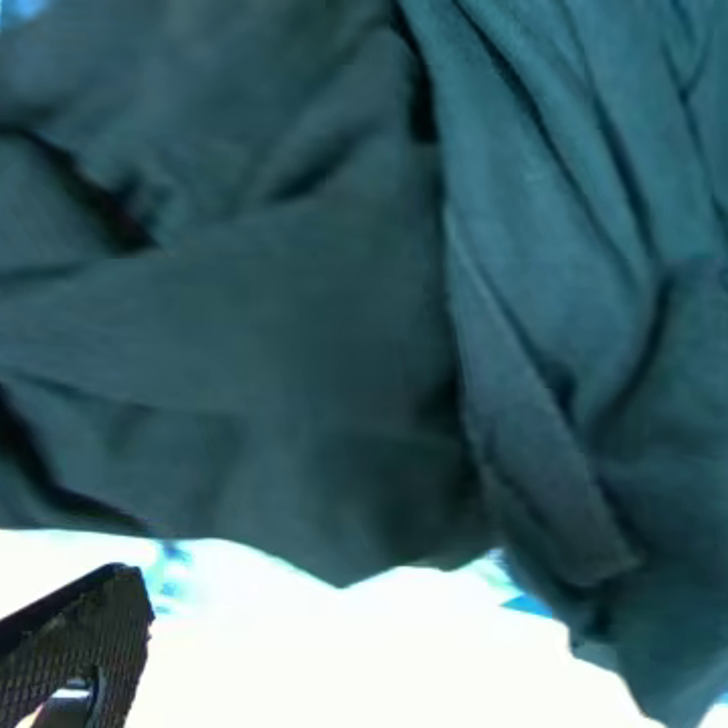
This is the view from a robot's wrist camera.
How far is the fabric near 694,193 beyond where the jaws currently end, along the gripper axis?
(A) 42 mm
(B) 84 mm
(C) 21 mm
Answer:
(B)
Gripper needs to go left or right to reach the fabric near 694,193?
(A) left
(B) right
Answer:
(B)
